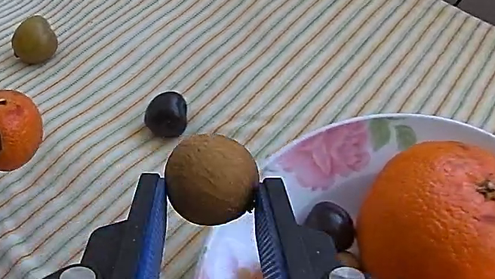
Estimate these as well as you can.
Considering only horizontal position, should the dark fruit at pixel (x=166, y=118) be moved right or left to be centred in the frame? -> right
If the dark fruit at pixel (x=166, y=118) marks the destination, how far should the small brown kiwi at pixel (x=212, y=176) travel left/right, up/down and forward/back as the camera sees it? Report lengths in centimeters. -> left: 2.3, up: 0.1, forward: 14.2
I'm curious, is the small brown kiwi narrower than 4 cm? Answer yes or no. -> Yes
